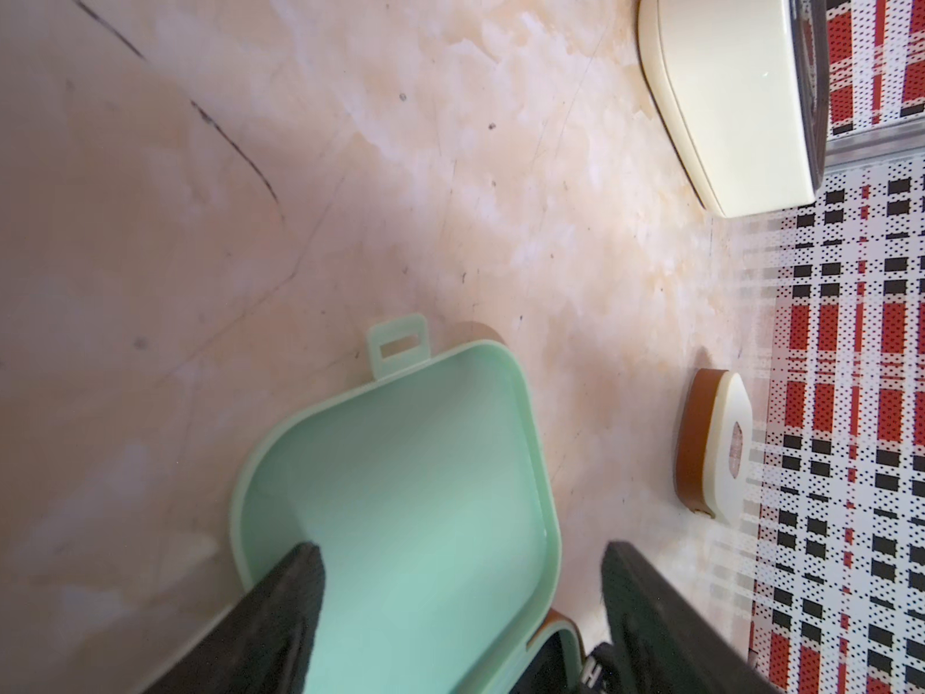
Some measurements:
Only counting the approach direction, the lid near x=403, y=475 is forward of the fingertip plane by 1.1 inches.
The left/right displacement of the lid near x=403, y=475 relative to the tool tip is 0.7 inches left.
